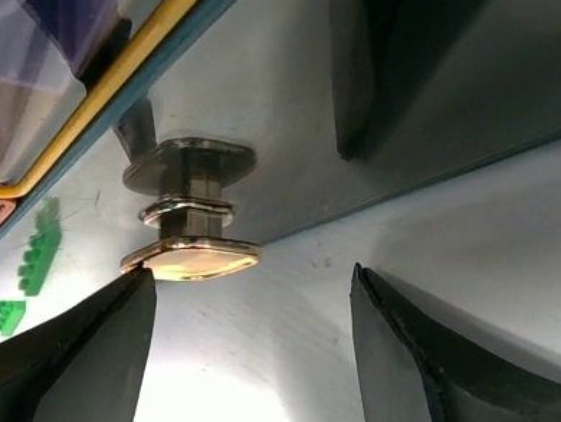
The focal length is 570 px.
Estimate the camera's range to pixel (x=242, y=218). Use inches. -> Roughly 6.0 inches
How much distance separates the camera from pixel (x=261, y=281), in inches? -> Roughly 7.6 inches
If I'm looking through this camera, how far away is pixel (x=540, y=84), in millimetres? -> Roughly 89 millimetres
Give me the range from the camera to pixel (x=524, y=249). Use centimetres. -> Roughly 11.8 centimetres
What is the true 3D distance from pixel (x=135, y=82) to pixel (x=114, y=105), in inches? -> Roughly 0.3 inches
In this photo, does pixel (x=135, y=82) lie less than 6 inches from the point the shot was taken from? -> Yes
